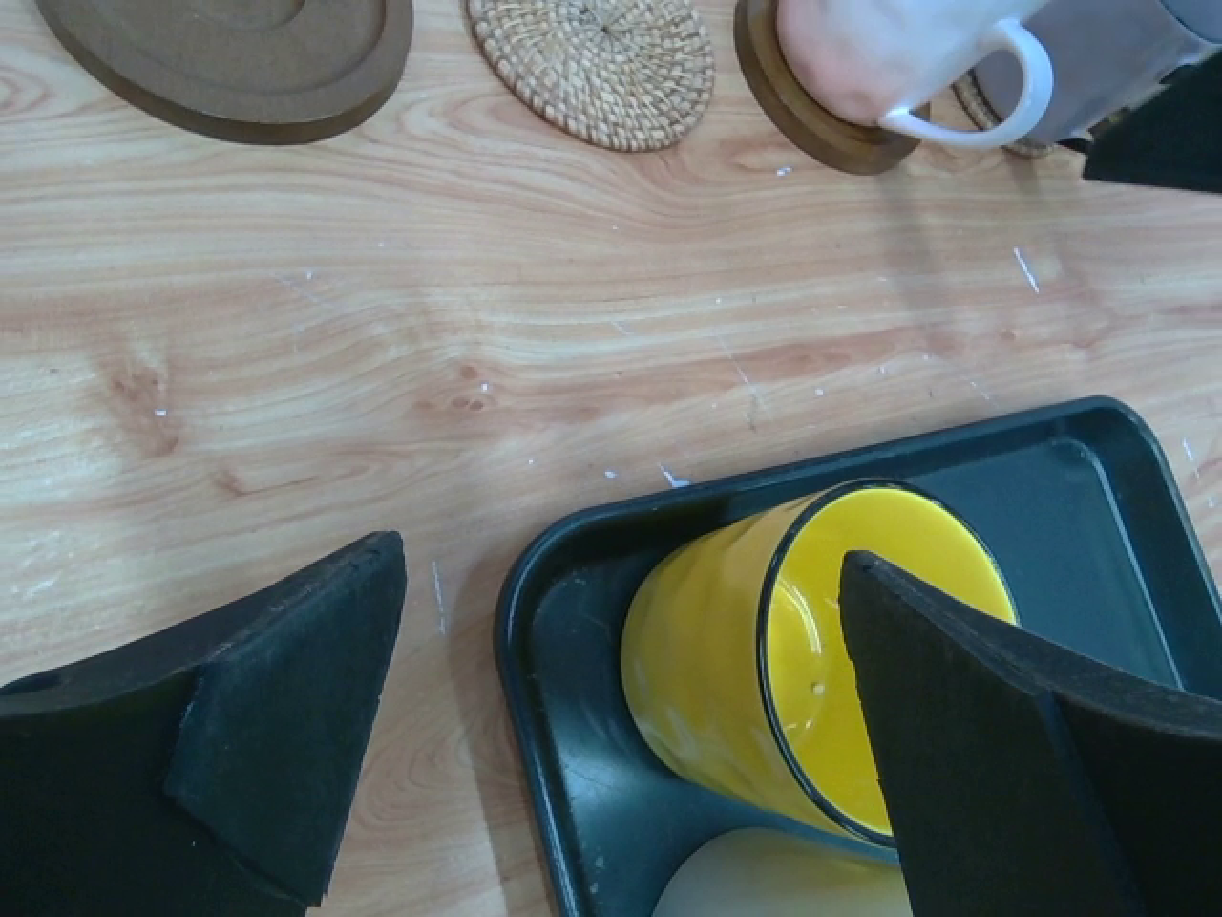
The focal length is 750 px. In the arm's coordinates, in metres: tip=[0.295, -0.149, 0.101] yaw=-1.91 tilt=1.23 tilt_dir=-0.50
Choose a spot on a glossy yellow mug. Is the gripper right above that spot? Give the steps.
Glossy yellow mug: at (755, 660)
Spot straight below the gripper: (518, 601)
Error right in the picture ≈ 0.041 m
Error up in the picture ≈ -0.017 m
Picture right, in the arm's axes = (cos(yaw), sin(yaw)) = (cos(-1.91), sin(-1.91)) = (-0.333, -0.943)
Picture up, in the arm's axes = (-sin(yaw), cos(yaw)) = (0.943, -0.333)
Move = error right · picture right + error up · picture up = 0.041 · (-0.333, -0.943) + (-0.017) · (0.943, -0.333) = (-0.030, -0.033) m
Target = tip + move = (0.295, -0.149) + (-0.030, -0.033) = (0.265, -0.182) m
Distance to move = √((-0.030)² + (-0.033)²) = 0.045 m
Lined up (within 0.02 m)? 0.045 ≥ 0.02, so no
